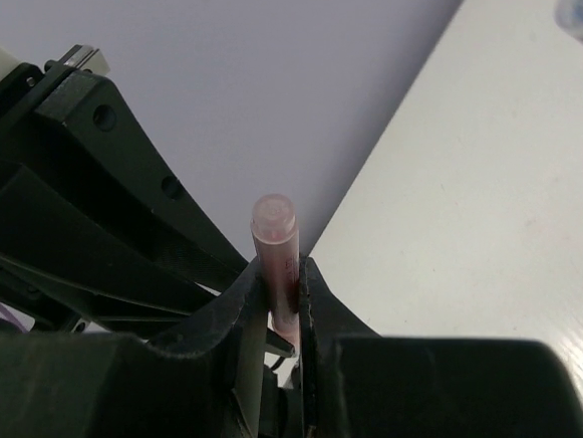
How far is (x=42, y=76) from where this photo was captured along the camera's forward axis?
121 mm

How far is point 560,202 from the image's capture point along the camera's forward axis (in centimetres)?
30.1

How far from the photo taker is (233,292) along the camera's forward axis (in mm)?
104

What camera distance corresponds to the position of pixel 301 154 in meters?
0.614

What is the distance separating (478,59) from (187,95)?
14.58 inches

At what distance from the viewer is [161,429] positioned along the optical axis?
0.149 feet

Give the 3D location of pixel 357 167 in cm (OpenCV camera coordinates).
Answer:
(10.7, -8.4, 63.9)

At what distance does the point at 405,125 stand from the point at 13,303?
0.494m

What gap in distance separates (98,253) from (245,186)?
1.679 ft

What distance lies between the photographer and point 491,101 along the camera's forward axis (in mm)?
401

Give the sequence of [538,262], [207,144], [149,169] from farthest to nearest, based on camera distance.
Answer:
[207,144], [538,262], [149,169]

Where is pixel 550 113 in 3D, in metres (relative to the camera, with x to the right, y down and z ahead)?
(0.225, -0.092, 0.334)

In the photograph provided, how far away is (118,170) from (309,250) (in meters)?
0.595

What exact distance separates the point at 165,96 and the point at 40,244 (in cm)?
47.6

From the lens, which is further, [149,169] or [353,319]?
[149,169]

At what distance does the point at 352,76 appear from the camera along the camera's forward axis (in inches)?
22.27

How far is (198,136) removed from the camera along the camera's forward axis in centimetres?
57.3

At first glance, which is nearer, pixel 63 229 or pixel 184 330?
pixel 184 330

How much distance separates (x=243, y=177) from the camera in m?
0.619

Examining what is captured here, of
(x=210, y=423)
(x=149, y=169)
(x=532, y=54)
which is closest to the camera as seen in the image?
(x=210, y=423)

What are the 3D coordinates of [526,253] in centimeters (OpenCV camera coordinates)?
(19.1, 2.8, 31.5)

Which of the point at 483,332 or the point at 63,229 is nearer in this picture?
the point at 63,229

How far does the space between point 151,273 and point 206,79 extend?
0.460 m
